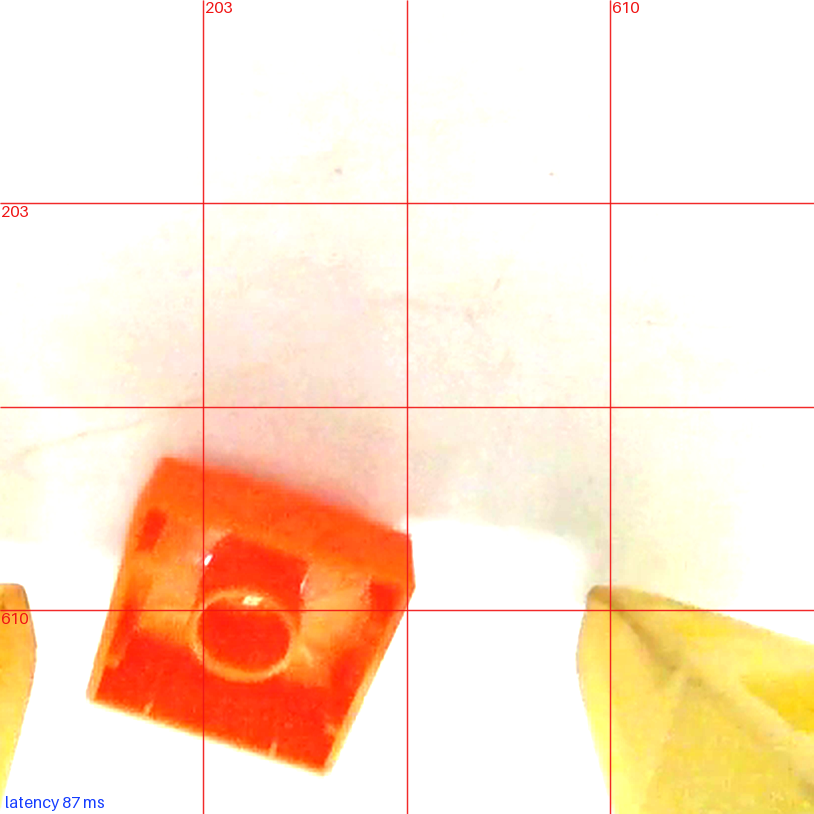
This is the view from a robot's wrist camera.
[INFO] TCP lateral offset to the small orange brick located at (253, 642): 0.7 cm left
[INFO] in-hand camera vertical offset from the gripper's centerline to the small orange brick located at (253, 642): 0.2 cm down
